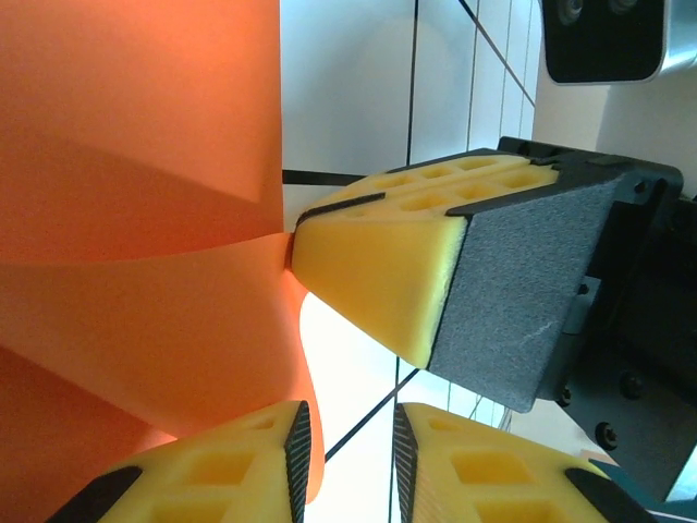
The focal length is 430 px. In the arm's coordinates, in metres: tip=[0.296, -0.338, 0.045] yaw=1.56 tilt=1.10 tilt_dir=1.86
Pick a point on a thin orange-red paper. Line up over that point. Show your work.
Thin orange-red paper: at (148, 291)
Where the gripper would land: (234, 386)
Error right in the picture ≈ -0.021 m
Error up in the picture ≈ 0.030 m
Picture right, in the arm's axes = (cos(yaw), sin(yaw)) = (cos(1.56), sin(1.56)) = (0.011, 1.000)
Picture up, in the arm's axes = (-sin(yaw), cos(yaw)) = (-1.000, 0.011)
Move = error right × picture right + error up × picture up = -0.021 × (0.011, 1.000) + 0.030 × (-1.000, 0.011) = (-0.030, -0.021) m
Goal = tip + move = (0.296, -0.338) + (-0.030, -0.021) = (0.266, -0.359) m
Length of the move = √((-0.030)² + (-0.021)²) = 0.037 m
Lined up to begin with (within 0.02 m)? 0.037 ≥ 0.02, so no
